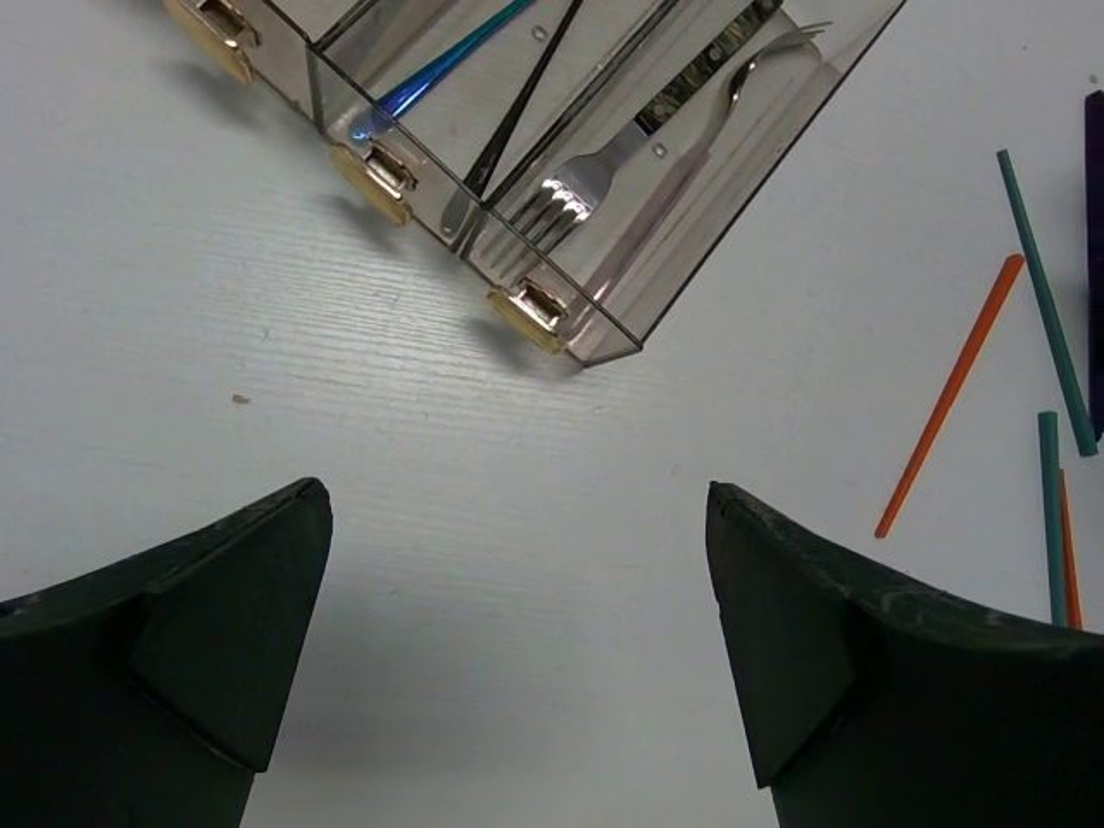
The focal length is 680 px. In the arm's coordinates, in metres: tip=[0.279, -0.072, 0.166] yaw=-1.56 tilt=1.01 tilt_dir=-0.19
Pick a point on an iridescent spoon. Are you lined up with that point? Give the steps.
Iridescent spoon: at (363, 128)
Going straight down, the gripper lands at: (423, 489)
Gap right in the image ~ -0.032 m
Gap up in the image ~ 0.136 m
Image right, in the arm's axes = (cos(yaw), sin(yaw)) = (cos(-1.56), sin(-1.56)) = (0.011, -1.000)
Image up, in the arm's axes = (-sin(yaw), cos(yaw)) = (1.000, 0.011)
Move = gap right * image right + gap up * image up = -0.032 * (0.011, -1.000) + 0.136 * (1.000, 0.011) = (0.136, 0.033) m
Target = tip + move = (0.279, -0.072) + (0.136, 0.033) = (0.415, -0.039) m
Distance to move = sqrt(0.136**2 + 0.033**2) = 0.140 m
Lined up (within 0.02 m)? 0.140 >= 0.02, so no
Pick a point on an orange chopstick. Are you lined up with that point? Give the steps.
Orange chopstick: at (1013, 263)
Going straight down, the gripper lands at: (423, 489)
Gap right in the image ~ 0.334 m
Gap up in the image ~ 0.130 m
Image right, in the arm's axes = (cos(yaw), sin(yaw)) = (cos(-1.56), sin(-1.56)) = (0.011, -1.000)
Image up, in the arm's axes = (-sin(yaw), cos(yaw)) = (1.000, 0.011)
Move = gap right * image right + gap up * image up = 0.334 * (0.011, -1.000) + 0.130 * (1.000, 0.011) = (0.134, -0.333) m
Target = tip + move = (0.279, -0.072) + (0.134, -0.333) = (0.413, -0.405) m
Distance to move = sqrt(0.134**2 + (-0.333)**2) = 0.359 m
Lined up (within 0.02 m)? 0.359 >= 0.02, so no
